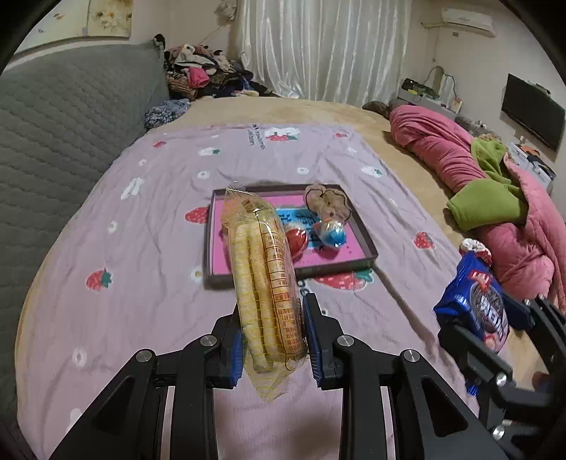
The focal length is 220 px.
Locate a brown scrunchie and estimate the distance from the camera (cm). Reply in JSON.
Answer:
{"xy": [327, 201], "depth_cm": 46.4}

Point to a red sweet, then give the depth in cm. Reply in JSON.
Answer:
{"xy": [297, 241], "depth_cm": 36.6}

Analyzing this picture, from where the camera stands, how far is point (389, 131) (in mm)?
1058

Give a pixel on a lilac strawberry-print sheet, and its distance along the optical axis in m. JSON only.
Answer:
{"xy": [141, 226], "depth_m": 0.413}

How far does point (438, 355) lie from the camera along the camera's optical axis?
0.257 metres

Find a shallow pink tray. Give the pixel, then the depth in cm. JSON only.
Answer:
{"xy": [353, 264], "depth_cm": 37.4}

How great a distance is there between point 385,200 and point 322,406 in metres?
0.506

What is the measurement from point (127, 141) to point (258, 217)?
1.076 m

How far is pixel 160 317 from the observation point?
0.950 ft

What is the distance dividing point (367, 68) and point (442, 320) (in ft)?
10.306

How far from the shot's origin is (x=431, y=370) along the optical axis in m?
0.054

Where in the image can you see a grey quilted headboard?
(63, 117)

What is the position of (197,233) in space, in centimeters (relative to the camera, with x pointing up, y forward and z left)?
(1.7, 42.1, 16.7)

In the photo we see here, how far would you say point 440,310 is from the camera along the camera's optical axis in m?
0.086

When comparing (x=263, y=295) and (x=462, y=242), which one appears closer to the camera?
(x=263, y=295)

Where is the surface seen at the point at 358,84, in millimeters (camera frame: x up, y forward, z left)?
(2045, 2154, -1021)

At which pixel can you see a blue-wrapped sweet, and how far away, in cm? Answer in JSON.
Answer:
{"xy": [332, 232], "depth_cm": 38.3}

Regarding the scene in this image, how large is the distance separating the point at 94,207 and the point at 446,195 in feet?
3.757

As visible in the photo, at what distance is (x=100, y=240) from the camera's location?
36.7 cm

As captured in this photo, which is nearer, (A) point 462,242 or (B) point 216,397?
(B) point 216,397

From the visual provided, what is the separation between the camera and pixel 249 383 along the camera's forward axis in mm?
242

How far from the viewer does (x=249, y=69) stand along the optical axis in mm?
1825
